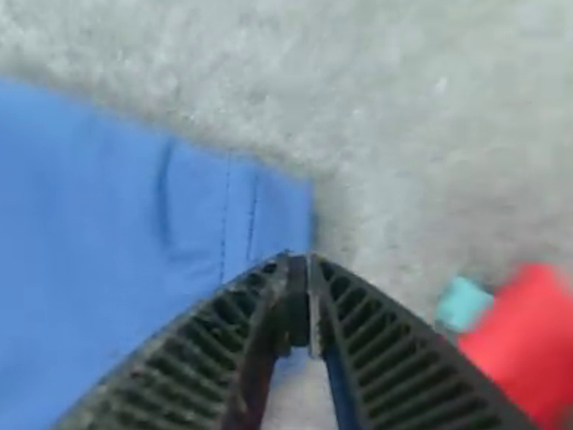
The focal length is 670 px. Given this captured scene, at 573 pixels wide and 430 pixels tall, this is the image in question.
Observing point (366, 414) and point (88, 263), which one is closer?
point (366, 414)

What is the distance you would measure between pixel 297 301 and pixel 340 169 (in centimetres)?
8.2

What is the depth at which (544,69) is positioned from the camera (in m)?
0.199

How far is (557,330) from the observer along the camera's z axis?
0.183 meters

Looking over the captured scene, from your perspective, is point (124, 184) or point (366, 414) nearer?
point (366, 414)

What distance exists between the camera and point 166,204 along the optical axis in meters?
0.196

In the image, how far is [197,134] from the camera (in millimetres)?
195

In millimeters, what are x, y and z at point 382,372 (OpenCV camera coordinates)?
(15, 24, 102)

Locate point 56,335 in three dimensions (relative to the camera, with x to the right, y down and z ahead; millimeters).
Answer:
(-66, 34, 201)

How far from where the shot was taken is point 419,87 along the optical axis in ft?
0.649

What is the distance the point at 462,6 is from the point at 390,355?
13.0 centimetres

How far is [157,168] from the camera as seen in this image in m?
0.193

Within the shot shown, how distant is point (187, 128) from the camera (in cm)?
19.5

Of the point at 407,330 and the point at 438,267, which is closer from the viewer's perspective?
the point at 407,330

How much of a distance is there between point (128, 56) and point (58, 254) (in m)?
0.060

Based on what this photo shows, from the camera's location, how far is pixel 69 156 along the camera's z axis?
0.193m

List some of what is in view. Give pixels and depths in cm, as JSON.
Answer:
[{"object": "blue shirt", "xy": [30, 238], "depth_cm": 19.6}, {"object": "red shirt", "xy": [529, 325], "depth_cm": 18.1}]

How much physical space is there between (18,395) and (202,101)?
100mm
